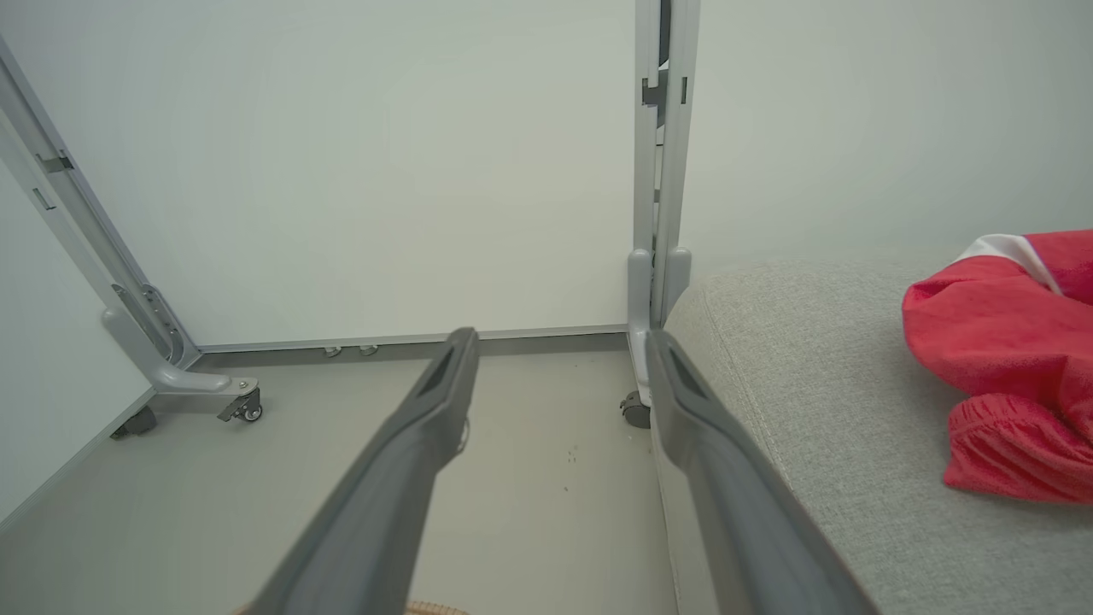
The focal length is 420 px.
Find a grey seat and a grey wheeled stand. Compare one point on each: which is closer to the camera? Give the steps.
Grey seat: pixel (787, 330), depth ≈ 34.0 cm
Grey wheeled stand: pixel (172, 381), depth ≈ 78.0 cm
Comparison: 34.0 < 78.0
Answer: grey seat
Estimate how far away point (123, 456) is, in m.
0.764
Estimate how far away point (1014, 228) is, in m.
0.670
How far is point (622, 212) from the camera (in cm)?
70.2
